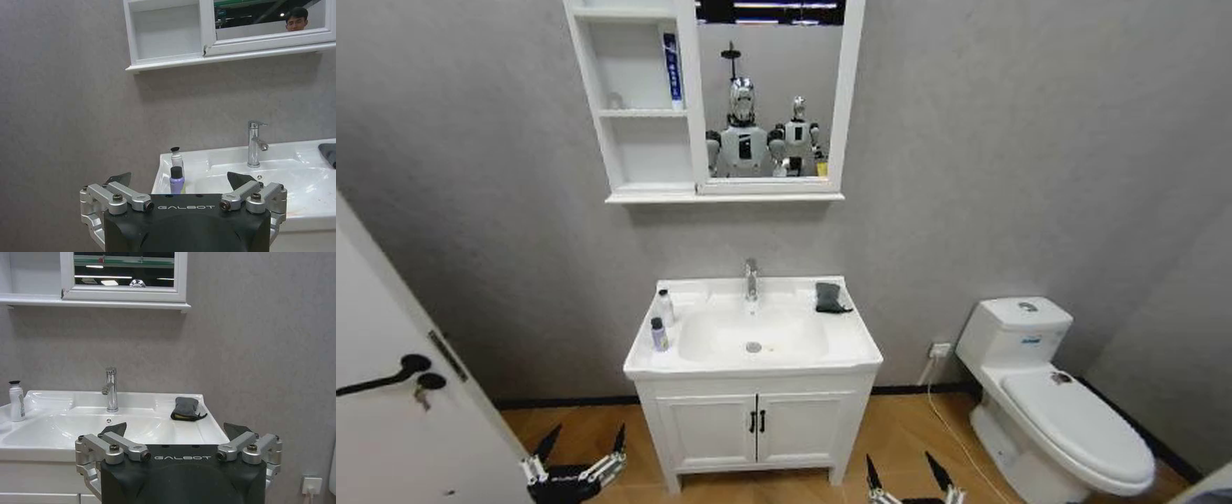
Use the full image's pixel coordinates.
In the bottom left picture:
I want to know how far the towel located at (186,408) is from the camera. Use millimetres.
It's about 811 mm away.

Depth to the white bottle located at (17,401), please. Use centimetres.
The depth is 72.5 cm.

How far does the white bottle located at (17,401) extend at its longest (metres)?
Best guess, 0.148 m.

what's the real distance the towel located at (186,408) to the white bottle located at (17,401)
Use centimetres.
61.7 cm or so.

